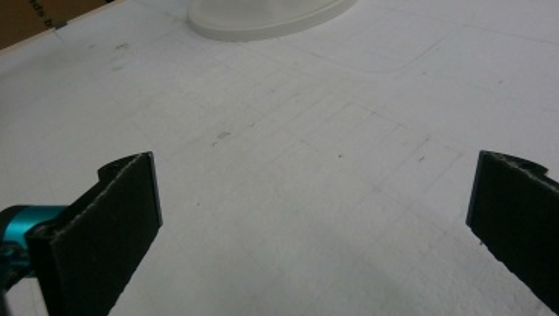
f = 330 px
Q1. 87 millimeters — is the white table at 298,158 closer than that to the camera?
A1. no

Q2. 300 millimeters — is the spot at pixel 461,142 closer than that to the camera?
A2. yes

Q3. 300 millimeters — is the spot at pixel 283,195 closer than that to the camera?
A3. yes

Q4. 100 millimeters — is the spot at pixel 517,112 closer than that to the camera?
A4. no

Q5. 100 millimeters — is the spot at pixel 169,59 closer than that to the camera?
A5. no

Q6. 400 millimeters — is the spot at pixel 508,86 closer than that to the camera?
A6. yes

